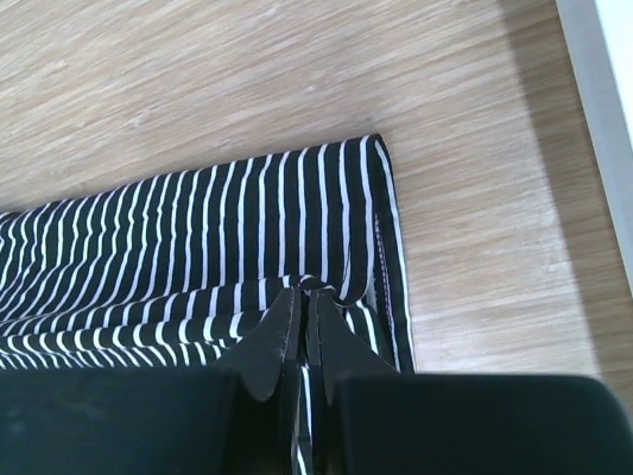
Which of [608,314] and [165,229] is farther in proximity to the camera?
[165,229]

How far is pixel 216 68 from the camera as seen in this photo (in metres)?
0.238

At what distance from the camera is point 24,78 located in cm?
27.6

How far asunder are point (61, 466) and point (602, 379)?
0.238 meters

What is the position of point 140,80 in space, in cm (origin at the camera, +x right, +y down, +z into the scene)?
(-9.6, -8.6, 25.3)

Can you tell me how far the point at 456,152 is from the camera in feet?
0.694

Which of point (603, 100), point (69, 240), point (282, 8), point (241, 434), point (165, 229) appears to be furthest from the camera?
point (69, 240)

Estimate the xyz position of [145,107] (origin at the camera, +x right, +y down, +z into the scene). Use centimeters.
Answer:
(-9.4, -7.1, 25.5)

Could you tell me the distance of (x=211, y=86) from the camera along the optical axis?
0.241m

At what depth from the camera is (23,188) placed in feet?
0.957

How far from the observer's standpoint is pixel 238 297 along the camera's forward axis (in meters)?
0.224

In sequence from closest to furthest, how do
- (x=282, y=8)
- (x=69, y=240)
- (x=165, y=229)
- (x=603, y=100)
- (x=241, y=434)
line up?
1. (x=241, y=434)
2. (x=603, y=100)
3. (x=282, y=8)
4. (x=165, y=229)
5. (x=69, y=240)

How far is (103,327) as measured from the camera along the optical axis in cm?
24.9

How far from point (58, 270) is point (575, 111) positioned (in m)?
0.292

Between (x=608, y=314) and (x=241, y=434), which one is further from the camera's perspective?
(x=608, y=314)

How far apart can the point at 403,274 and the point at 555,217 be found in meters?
0.071

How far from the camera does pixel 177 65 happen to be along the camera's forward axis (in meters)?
0.245

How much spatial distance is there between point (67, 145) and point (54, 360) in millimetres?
127

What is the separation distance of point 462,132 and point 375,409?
7.47 inches

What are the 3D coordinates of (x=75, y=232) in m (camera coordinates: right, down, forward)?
(-0.145, -0.003, 0.278)

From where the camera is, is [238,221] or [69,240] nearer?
[238,221]

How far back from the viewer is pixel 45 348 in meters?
0.259

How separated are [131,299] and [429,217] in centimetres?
16.9
